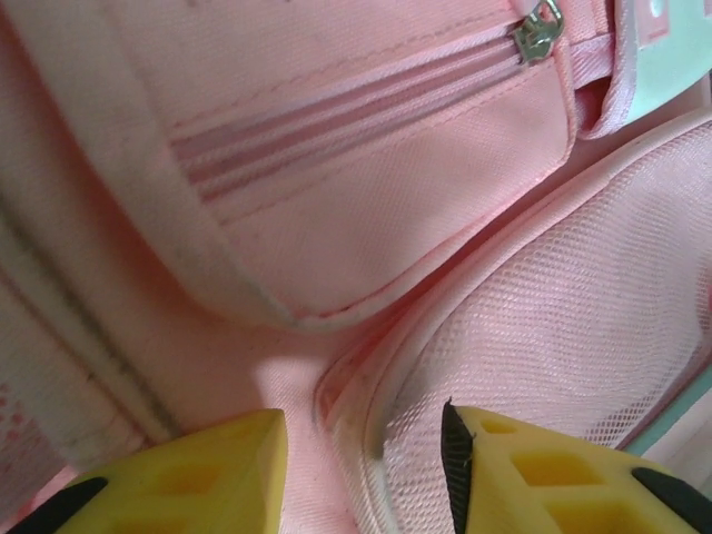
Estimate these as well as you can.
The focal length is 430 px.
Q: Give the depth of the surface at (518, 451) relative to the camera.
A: approximately 7.1 centimeters
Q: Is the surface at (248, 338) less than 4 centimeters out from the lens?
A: no
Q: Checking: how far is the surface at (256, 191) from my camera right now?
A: approximately 7.1 centimeters
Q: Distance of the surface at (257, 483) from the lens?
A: approximately 6.9 centimeters
